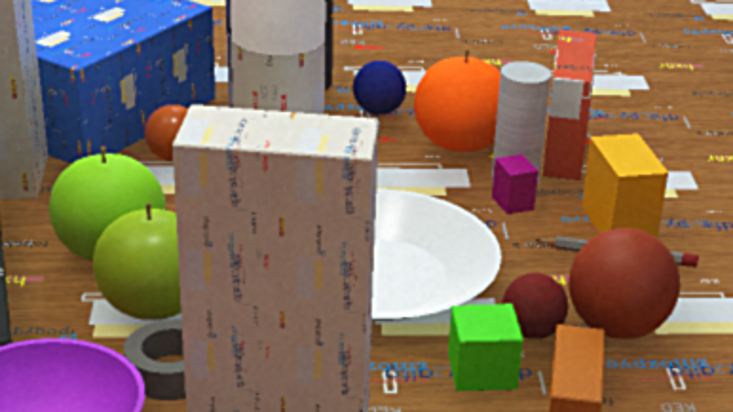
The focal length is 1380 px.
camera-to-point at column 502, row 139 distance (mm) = 959
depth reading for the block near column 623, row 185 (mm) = 889
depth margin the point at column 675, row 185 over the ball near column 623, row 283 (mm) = 209
